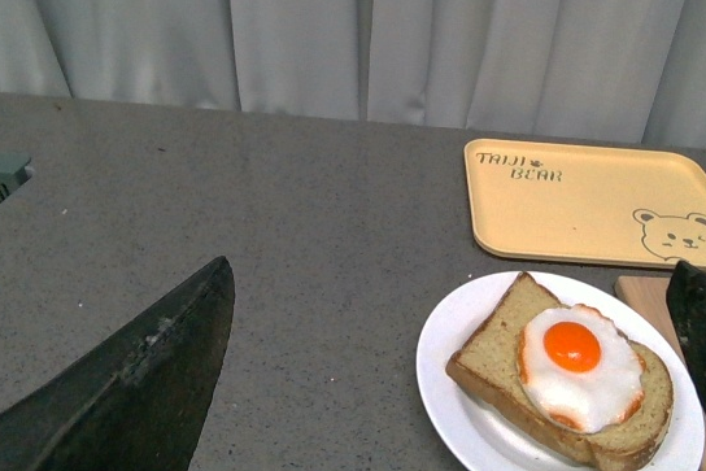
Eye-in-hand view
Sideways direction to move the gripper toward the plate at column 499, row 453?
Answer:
right
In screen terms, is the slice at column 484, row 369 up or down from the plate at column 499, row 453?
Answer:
up
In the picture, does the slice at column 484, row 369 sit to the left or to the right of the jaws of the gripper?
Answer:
right
